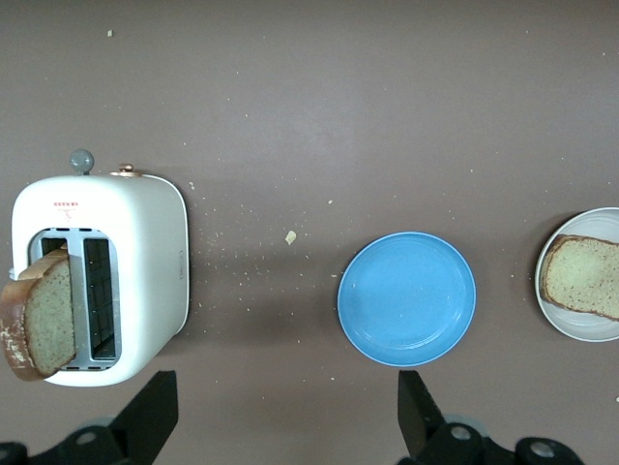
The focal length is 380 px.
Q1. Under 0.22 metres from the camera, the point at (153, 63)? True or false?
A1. false

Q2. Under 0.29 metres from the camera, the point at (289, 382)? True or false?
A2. false

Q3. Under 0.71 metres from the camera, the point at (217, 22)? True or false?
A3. true

